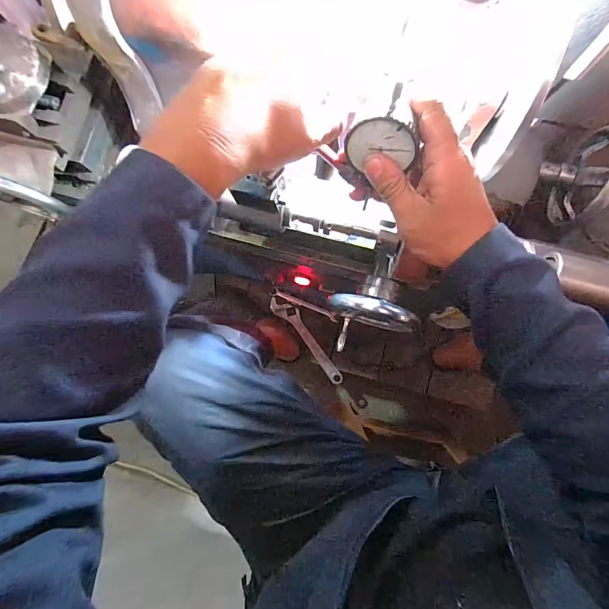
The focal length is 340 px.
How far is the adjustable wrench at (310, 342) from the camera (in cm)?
92.0
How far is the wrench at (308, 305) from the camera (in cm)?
93.8
